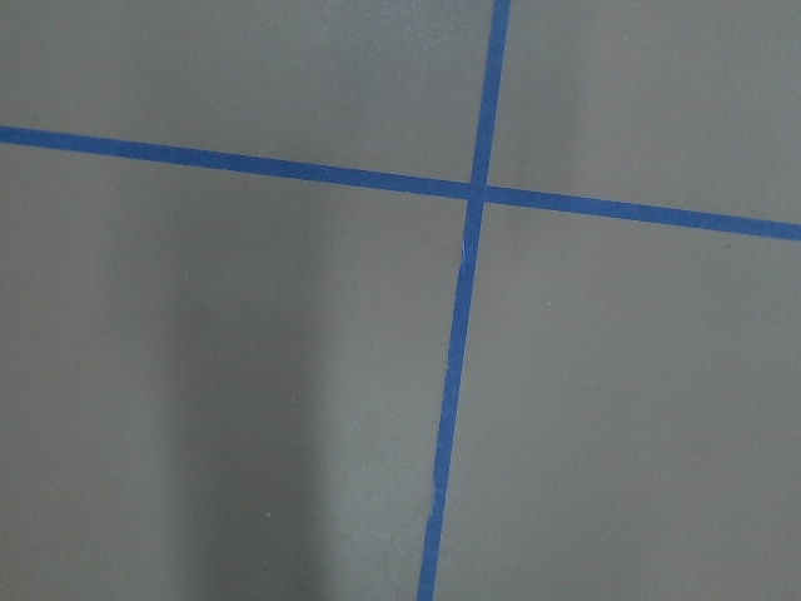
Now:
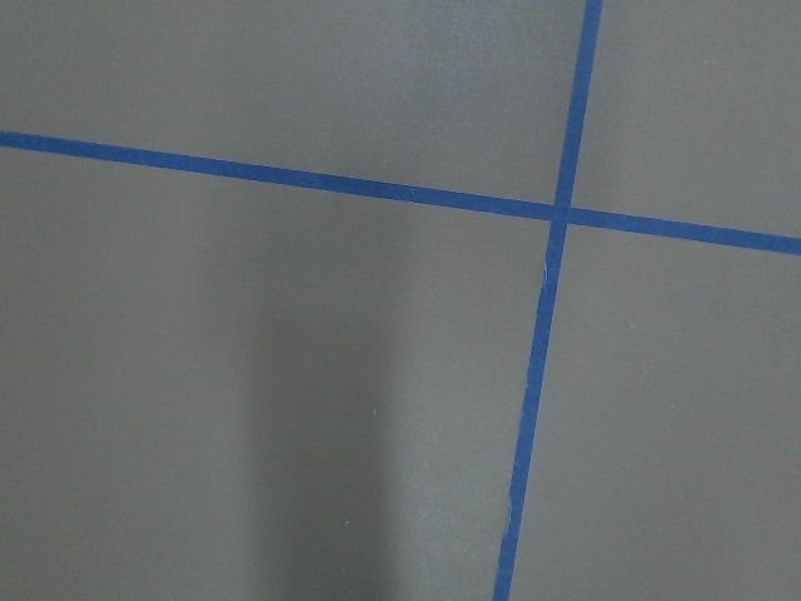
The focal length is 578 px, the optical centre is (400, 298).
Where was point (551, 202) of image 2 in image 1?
[467, 180]
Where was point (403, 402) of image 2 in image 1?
[323, 388]
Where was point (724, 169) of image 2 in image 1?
[636, 145]
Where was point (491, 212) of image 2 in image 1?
[406, 191]
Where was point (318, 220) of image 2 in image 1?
[227, 203]
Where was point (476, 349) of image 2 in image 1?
[395, 332]
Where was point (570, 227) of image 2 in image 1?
[486, 205]
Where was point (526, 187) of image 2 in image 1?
[441, 165]
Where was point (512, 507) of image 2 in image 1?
[436, 489]
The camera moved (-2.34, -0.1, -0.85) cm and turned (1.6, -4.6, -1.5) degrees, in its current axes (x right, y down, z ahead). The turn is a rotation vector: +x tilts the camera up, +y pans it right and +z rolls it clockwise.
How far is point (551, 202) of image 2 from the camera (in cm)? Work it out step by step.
Match in image 1: (467, 180)
Lens distortion: small
With the camera's turn undone = (467, 180) rotated by (-1.6, 4.6, 1.5) degrees = (517, 198)
Disparity in x = 517 - 551 = -34 px
Pixels from centre = 517 - 400 = 117 px
Depth = (focal length * move right - pixels from centre * move ahead) / disparity = (578 * (-2.34) - 117 * (-0.85)) / (-34) = (-1352.52 - (-99.45)) / (-34) = -1253.07 / (-34) = 36.9 cm
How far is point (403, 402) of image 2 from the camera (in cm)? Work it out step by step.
Match in image 1: (323, 388)
Lens distortion: small
With the camera's turn undone = (323, 388) rotated by (-1.6, 4.6, 1.5) degrees = (367, 402)
Disparity in x = 367 - 403 = -36 px
Pixels from centre = 367 - 400 = -33 px
Depth = (focal length * move right - pixels from centre * move ahead) / disparity = (578 * (-2.34) - (-33) * (-0.85)) / (-36) = (-1352.52 - 28.05) / (-36) = -1380.57 / (-36) = 38.3 cm
